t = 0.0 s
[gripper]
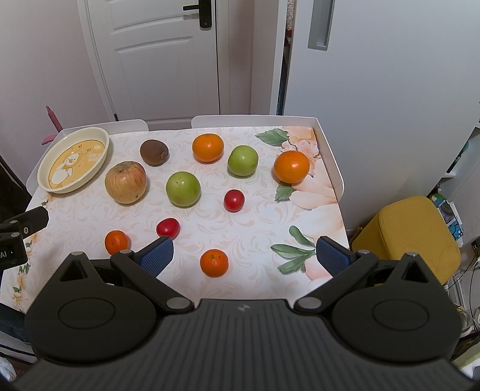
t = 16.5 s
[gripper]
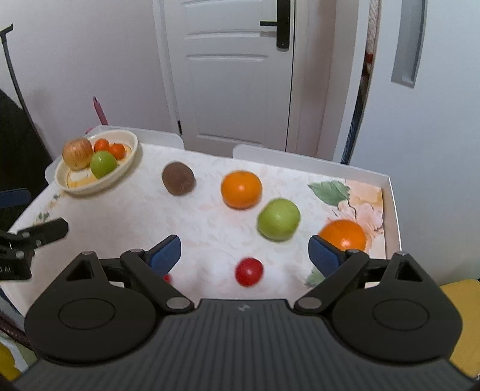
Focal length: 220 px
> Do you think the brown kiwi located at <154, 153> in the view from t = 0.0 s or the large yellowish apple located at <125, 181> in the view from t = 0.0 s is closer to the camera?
the large yellowish apple
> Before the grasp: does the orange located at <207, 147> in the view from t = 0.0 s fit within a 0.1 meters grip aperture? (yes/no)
yes
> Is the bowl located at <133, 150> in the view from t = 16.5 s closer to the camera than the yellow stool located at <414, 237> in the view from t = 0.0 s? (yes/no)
yes
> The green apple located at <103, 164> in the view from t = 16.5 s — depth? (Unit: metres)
0.344 meters
